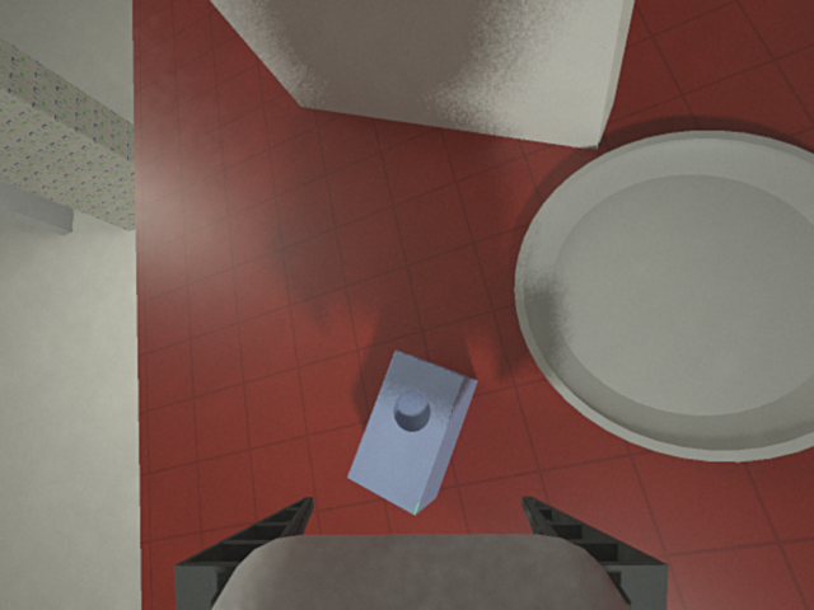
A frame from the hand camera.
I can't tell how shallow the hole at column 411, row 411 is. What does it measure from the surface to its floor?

6 millimetres

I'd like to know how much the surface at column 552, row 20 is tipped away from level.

90°

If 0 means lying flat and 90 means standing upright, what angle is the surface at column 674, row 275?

0°

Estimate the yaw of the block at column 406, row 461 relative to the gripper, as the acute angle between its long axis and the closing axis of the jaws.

67°

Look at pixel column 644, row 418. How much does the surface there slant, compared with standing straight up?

60°

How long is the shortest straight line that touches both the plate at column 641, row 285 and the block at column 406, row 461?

30 millimetres

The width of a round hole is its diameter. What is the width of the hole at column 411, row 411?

17 millimetres

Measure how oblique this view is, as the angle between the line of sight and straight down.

23°

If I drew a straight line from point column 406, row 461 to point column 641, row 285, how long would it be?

136 millimetres

